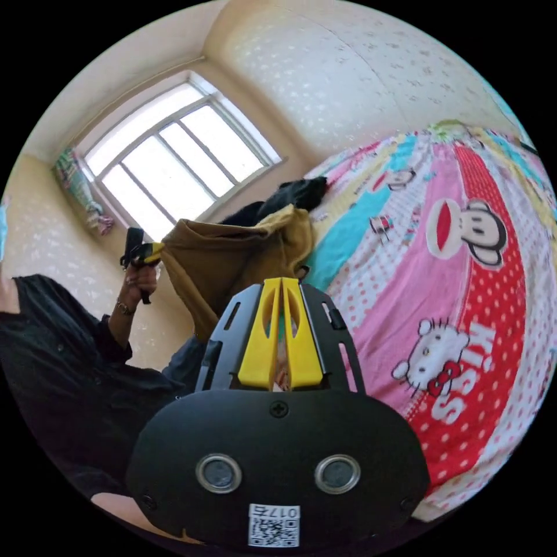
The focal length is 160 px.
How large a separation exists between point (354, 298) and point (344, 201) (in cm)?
42.5

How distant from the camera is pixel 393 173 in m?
0.44

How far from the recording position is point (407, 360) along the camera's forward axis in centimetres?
13.9

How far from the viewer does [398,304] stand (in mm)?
195

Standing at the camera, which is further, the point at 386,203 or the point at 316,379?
the point at 386,203

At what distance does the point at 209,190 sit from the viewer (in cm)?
155.0

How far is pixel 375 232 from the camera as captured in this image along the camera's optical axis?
1.077 feet

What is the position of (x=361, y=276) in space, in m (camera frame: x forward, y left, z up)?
(0.281, -0.158, 0.013)

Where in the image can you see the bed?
[465,278]

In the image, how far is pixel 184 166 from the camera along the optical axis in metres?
1.34

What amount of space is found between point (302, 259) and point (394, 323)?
276mm

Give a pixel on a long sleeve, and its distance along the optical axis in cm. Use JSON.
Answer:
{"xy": [289, 194], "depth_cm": 69.0}

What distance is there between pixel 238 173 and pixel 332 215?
65.99 inches

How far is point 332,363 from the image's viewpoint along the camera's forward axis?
63 mm

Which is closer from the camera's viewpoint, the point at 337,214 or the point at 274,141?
the point at 337,214

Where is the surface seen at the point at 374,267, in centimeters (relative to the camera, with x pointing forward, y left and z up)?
(27.4, -18.4, 2.9)

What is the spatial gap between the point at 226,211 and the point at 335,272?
65.64 inches

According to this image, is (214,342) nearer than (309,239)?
Yes

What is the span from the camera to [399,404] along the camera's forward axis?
4.41 inches
